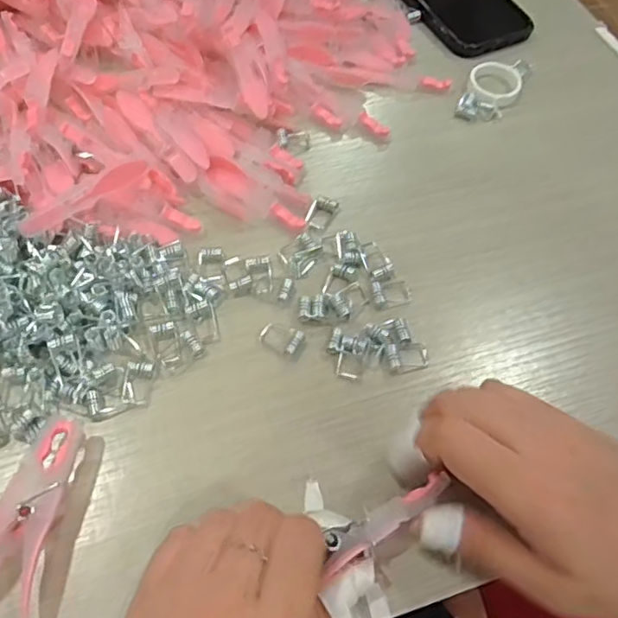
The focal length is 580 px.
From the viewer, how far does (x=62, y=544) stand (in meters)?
0.253

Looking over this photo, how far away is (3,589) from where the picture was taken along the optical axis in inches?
9.47

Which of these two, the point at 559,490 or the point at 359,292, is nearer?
the point at 559,490

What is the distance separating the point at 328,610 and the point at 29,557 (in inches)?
4.81

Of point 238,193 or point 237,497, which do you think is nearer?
point 237,497

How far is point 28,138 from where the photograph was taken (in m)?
0.336

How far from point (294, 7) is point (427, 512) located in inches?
14.51

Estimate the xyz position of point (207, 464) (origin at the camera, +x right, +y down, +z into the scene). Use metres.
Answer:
(-0.050, 0.076, 0.281)

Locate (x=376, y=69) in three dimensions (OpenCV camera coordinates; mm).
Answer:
(49, -176, 419)

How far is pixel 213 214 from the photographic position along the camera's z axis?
0.347 meters

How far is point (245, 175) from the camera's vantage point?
14.01 inches

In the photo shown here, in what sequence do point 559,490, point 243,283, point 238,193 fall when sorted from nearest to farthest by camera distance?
point 559,490 → point 243,283 → point 238,193

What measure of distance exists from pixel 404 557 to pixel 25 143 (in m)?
0.306

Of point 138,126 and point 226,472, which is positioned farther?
point 138,126

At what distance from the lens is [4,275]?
11.70 inches

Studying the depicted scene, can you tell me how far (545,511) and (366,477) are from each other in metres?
0.085

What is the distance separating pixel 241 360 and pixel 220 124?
0.162m

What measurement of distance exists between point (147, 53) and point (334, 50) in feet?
0.443

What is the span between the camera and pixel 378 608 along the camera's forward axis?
251 mm

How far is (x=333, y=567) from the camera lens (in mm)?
236

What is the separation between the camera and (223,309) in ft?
1.039

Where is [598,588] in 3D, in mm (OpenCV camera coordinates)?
(104, 100, 216)

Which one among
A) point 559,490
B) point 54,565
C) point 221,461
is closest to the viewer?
point 559,490
